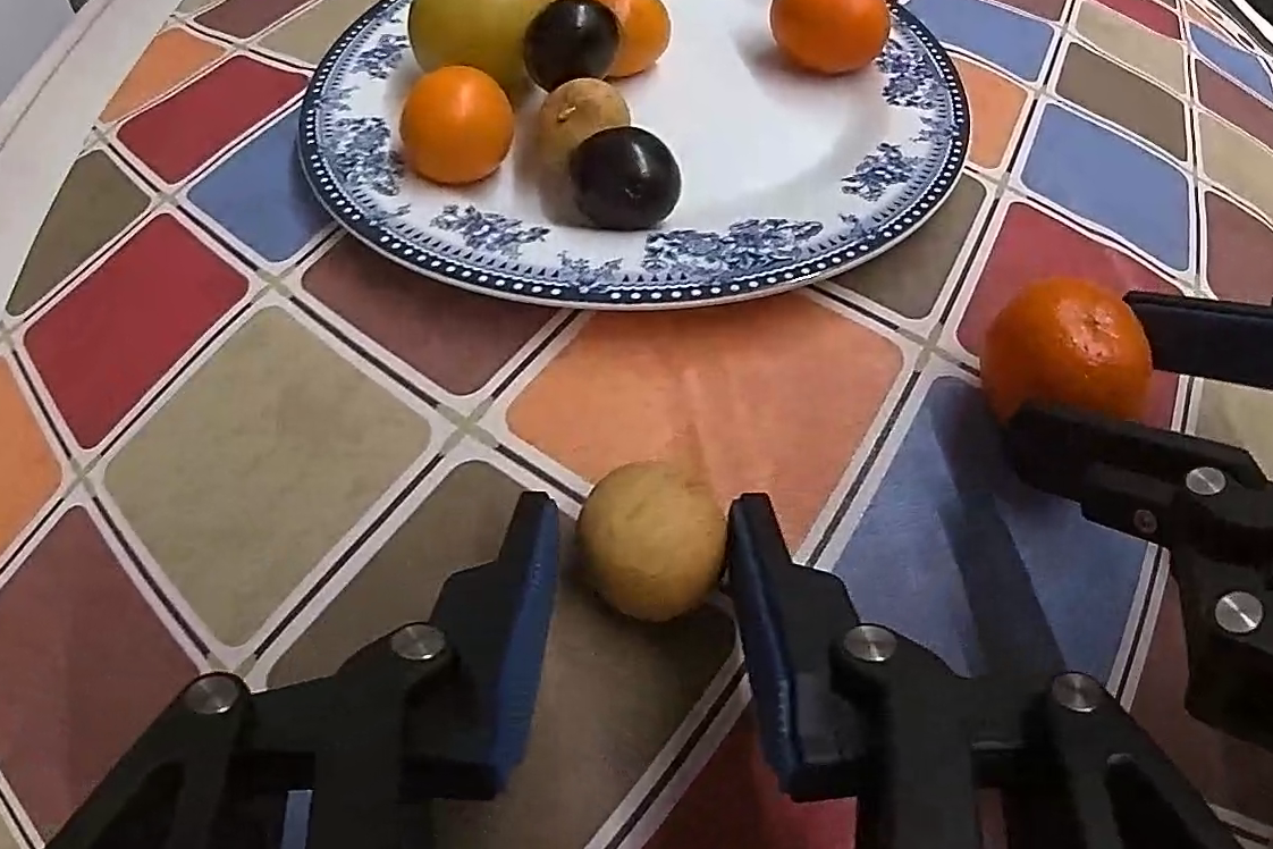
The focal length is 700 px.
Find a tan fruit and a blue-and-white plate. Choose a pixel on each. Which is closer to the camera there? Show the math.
Tan fruit: pixel (651, 539), depth ≈ 10.7 cm
Blue-and-white plate: pixel (765, 202), depth ≈ 17.7 cm
Depths: 10.7 < 17.7
Answer: tan fruit
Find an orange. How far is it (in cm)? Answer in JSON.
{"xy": [1065, 350], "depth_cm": 11.9}
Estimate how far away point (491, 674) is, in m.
0.078
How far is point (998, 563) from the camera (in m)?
0.125
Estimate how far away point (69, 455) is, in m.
0.136
